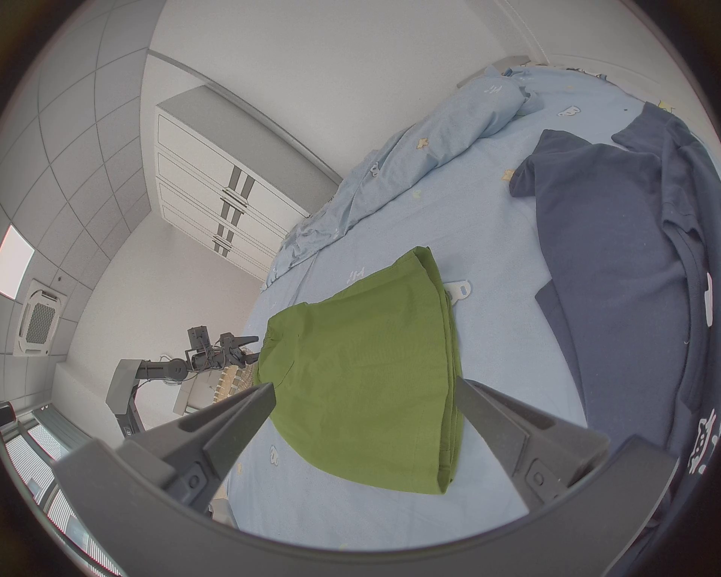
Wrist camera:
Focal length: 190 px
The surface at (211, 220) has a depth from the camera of 1593 mm.
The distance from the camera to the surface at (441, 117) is 364 mm.
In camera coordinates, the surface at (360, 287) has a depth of 280 mm.
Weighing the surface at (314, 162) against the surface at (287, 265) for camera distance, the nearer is the surface at (287, 265).
